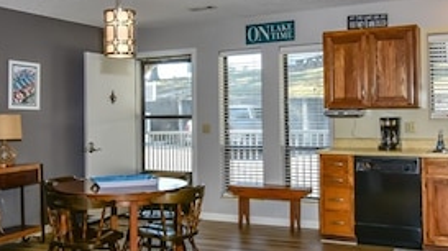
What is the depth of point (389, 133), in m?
5.469
